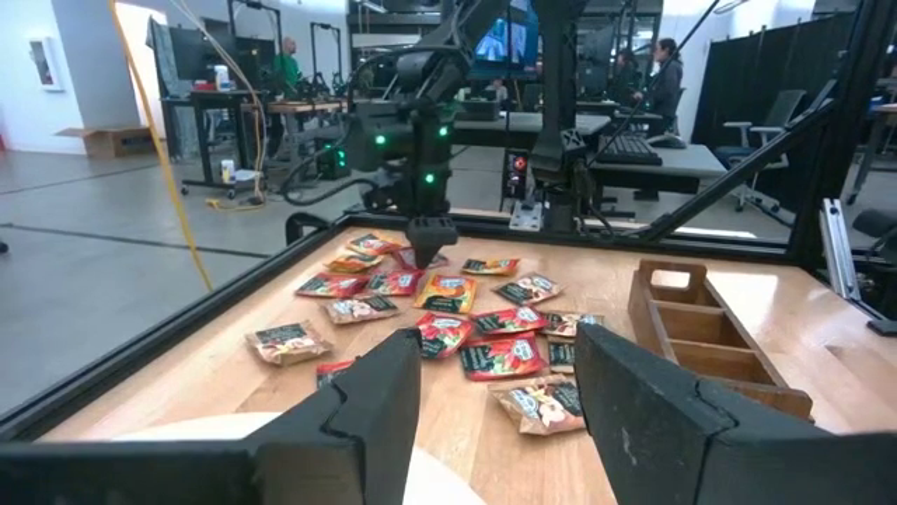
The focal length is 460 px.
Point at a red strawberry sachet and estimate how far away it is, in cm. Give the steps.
Position in the image: (519, 320)
Edge pixels: (477, 325), (542, 316)
Span in the image = sqrt((542 - 477)**2 + (325 - 316)**2) = 66 px
True span ~ 7.0 cm
Distance from the camera = focal length * true span / span in the image = 460 * 7.0 / 66 = 48.8 cm
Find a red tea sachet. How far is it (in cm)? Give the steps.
Position in the image: (502, 358)
Edge pixels: (463, 364), (538, 352)
Span in the image = sqrt((538 - 463)**2 + (364 - 352)**2) = 76 px
True span ~ 7.2 cm
Distance from the camera = focal length * true span / span in the image = 460 * 7.2 / 76 = 43.6 cm
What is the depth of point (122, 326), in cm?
206.5
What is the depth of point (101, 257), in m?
2.811
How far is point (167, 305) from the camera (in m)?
2.270
